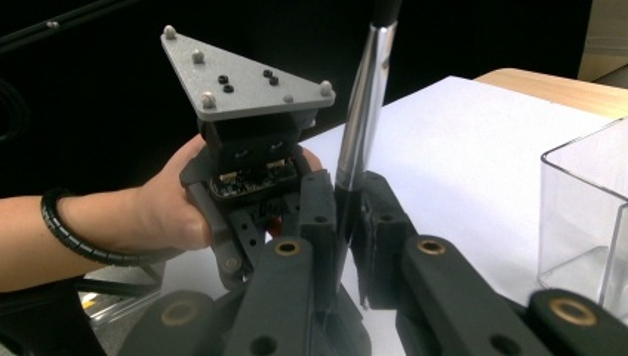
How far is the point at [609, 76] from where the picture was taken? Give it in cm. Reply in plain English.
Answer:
The point at [609, 76] lies at roughly 152.7 cm from the camera.
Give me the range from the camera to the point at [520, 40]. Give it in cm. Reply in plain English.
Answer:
The point at [520, 40] has a depth from the camera of 112.9 cm.
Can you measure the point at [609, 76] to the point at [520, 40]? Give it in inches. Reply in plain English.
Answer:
The point at [609, 76] and the point at [520, 40] sit about 31.0 in from each other.
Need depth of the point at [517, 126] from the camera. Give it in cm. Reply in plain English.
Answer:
From the lens, the point at [517, 126] is about 36.9 cm away.
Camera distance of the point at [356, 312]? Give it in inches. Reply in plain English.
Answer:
Along the camera's viewing axis, the point at [356, 312] is 5.5 in out.
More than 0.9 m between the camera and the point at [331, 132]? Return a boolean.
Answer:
false
